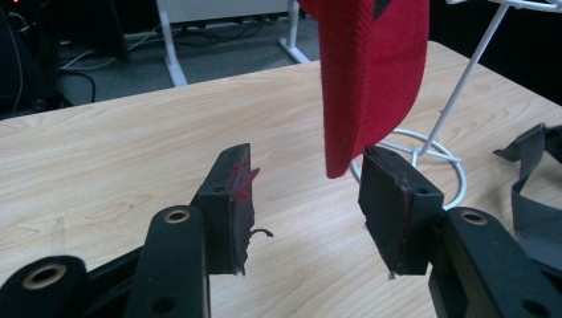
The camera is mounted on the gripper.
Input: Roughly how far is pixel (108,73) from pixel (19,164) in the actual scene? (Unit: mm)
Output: 1487 millimetres
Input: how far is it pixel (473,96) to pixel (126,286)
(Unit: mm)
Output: 567 millimetres
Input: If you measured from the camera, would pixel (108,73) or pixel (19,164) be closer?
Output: pixel (19,164)
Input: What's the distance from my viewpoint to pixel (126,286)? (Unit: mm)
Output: 62 millimetres
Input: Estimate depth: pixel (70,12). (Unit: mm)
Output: 1406 millimetres
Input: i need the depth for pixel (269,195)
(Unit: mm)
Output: 307 millimetres
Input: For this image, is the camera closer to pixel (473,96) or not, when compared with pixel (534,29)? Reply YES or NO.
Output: YES
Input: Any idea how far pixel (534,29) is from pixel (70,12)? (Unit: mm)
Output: 1866 millimetres
